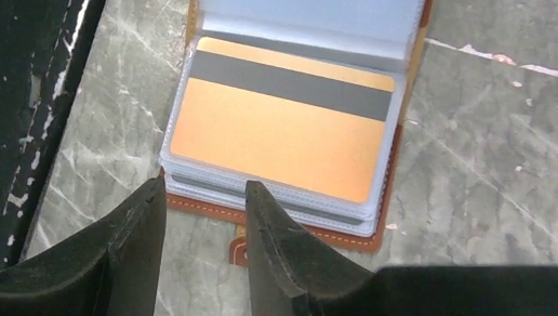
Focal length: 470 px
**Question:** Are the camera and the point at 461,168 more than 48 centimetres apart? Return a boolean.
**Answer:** False

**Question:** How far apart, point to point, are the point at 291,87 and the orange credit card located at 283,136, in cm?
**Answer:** 2.1 centimetres.

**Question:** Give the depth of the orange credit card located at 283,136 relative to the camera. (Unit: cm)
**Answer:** 20.1 centimetres.

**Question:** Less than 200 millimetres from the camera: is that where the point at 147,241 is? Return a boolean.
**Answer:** True

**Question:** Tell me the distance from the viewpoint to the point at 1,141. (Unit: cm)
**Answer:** 22.5 centimetres.

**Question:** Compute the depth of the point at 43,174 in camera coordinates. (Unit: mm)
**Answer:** 227 millimetres.

